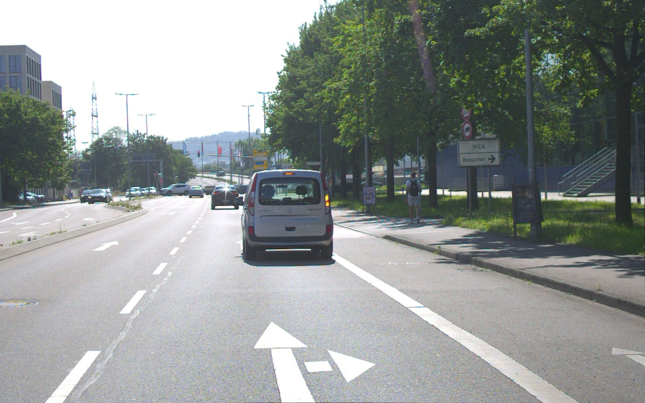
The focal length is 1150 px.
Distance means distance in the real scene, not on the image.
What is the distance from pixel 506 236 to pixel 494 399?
65.2ft

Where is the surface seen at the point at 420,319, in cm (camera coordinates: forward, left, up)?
(1243, -108, -132)

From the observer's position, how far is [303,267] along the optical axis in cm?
2074

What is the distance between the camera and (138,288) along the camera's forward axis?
16.5 meters

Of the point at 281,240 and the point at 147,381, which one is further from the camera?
the point at 281,240

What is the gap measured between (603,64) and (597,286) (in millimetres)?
22758

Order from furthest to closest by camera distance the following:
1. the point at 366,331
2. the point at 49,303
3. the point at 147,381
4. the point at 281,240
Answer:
the point at 281,240
the point at 49,303
the point at 366,331
the point at 147,381

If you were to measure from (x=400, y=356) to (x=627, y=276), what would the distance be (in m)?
7.13

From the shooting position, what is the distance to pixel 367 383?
864 cm

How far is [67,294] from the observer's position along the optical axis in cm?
1566

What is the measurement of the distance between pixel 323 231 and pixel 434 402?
1439cm

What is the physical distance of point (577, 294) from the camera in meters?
15.1

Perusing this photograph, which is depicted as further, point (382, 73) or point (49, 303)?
point (382, 73)

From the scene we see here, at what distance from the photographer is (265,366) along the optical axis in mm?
9398

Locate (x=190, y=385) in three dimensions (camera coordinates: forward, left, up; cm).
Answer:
(858, 97, -139)

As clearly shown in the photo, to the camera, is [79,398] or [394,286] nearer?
[79,398]

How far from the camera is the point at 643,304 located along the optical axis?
1266cm

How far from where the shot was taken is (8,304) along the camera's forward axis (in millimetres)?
14608

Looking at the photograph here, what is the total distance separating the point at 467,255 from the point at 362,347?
12303mm

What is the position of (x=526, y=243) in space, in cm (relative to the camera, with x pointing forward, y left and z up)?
(2423, -434, -97)

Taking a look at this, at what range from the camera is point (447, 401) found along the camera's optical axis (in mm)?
7836

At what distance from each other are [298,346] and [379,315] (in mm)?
2594

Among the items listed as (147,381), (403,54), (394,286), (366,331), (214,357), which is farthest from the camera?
(403,54)
